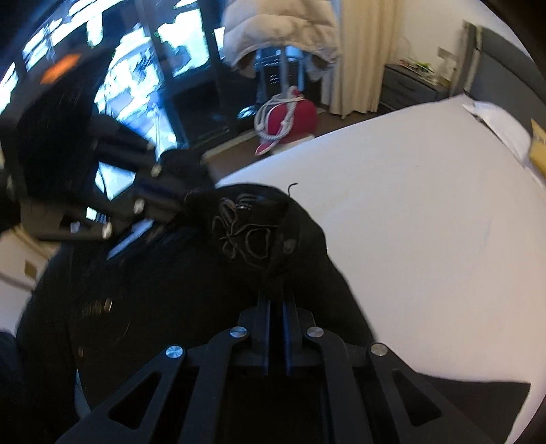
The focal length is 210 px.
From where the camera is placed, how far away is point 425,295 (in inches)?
8.02

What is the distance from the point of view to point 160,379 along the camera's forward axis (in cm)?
4.7

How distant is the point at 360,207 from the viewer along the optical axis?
0.273 m

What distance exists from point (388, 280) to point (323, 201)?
13.4cm

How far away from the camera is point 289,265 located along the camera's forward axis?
0.393ft

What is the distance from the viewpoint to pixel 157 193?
0.145 metres

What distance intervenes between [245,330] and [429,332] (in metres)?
0.238

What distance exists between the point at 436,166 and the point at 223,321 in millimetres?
436

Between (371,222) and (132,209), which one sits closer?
(132,209)

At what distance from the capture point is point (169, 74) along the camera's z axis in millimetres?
744

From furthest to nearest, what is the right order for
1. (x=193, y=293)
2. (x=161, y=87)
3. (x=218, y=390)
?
(x=161, y=87)
(x=193, y=293)
(x=218, y=390)

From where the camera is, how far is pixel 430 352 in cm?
16.9

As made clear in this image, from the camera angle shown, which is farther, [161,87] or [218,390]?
[161,87]

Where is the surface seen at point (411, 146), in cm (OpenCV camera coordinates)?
(27.5, -17.3, 33.2)

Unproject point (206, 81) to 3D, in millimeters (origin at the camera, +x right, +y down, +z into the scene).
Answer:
(-369, -823, 891)

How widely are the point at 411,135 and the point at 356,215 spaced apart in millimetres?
279

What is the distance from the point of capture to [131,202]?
129 mm
